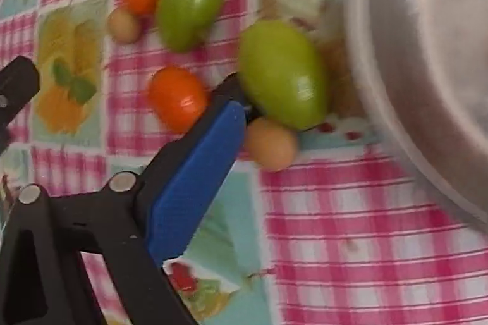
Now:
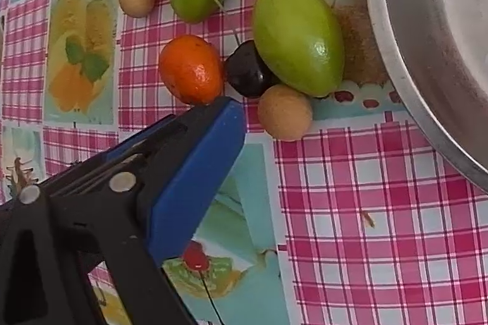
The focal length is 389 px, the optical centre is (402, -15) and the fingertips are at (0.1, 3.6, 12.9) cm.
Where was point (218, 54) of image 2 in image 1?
[204, 84]
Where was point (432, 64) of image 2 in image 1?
[412, 98]
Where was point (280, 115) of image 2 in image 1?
[266, 146]
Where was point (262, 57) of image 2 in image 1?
[247, 90]
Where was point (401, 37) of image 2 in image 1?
[382, 71]
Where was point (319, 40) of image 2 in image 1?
[303, 74]
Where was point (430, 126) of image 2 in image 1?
[410, 156]
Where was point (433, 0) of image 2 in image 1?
[414, 37]
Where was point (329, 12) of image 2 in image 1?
[312, 46]
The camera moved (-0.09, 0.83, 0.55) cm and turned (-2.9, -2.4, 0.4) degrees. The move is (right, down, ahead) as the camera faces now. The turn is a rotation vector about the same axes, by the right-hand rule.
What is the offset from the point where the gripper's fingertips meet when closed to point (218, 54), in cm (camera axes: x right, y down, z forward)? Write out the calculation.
In image 1: (204, 84)
Lens distortion: too large to triangulate
Depth ≈ 18.2 cm
Right of the camera ≈ -9.5 cm
Down from the camera ≈ 3.5 cm
From the fingertips = (right, down, depth) − fingertips = (-9.5, 3.5, 18.2) − (0.1, 3.6, 12.9) = (-9.6, -0.1, 5.3) cm
If I closed now, would that point be between the fingertips? no
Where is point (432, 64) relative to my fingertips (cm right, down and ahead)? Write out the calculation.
In image 1: (412, 98)
Lens distortion: too large to triangulate
Depth ≈ 15.6 cm
Right of the camera = (x − centre x) × depth / focal length = (432 − 402) × 15.6 / 389 = 1.2 cm
Down from the camera = (y − centre y) × depth / focal length = (64 − (-15)) × 15.6 / 389 = 3.2 cm
From the fingertips = (right, down, depth) − fingertips = (1.2, 3.2, 15.6) − (0.1, 3.6, 12.9) = (1.1, -0.4, 2.7) cm
If I closed now, would that point be between the fingertips? no
